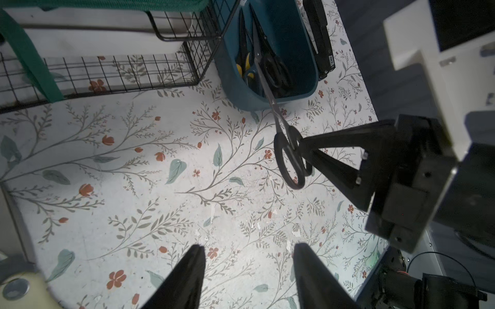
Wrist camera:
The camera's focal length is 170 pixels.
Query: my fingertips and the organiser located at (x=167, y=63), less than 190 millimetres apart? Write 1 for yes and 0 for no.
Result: 0
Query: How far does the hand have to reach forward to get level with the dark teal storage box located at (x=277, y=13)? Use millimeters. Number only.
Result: 345
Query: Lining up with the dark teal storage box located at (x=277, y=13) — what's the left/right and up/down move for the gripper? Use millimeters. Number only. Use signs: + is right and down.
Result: [+58, -163]
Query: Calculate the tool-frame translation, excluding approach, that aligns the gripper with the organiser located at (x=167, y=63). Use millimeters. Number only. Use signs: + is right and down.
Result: [-110, -84]
